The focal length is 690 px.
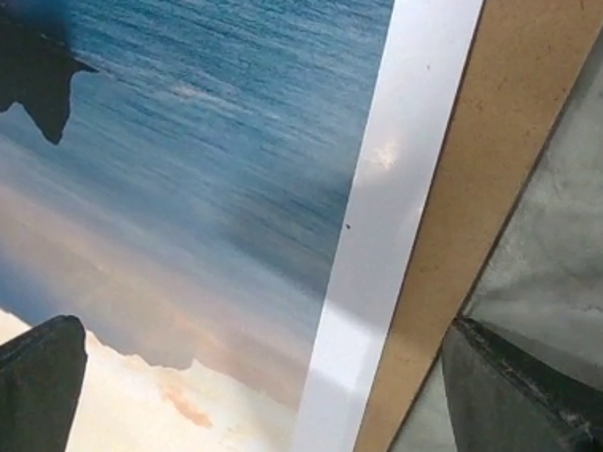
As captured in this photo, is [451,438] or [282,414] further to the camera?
[282,414]

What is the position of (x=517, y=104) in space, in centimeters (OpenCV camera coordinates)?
(4.1, -2.3, 13.1)

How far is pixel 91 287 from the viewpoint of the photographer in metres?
0.21

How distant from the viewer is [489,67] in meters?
0.13

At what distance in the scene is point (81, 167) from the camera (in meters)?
0.20

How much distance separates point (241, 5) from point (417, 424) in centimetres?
10.6

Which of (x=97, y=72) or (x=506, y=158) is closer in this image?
(x=506, y=158)

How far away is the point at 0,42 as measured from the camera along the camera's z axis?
0.666 feet

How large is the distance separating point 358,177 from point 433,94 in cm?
2.5

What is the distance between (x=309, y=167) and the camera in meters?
0.16

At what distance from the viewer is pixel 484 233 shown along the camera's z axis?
142 millimetres

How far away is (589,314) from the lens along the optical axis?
0.446ft

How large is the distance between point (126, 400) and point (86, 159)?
7.9 cm

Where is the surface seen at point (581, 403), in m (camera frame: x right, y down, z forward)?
(0.037, 0.024, 0.092)

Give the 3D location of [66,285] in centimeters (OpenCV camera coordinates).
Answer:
(-7.6, 1.9, 21.9)

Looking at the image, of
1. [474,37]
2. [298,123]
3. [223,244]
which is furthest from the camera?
[223,244]

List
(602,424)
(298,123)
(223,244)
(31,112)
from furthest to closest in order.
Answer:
(31,112) > (223,244) > (298,123) > (602,424)

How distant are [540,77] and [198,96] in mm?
81

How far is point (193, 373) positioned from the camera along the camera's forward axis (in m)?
0.20

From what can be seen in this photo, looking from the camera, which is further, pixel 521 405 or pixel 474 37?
pixel 474 37

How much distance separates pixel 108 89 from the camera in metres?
0.18

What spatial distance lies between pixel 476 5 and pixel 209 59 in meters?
0.07
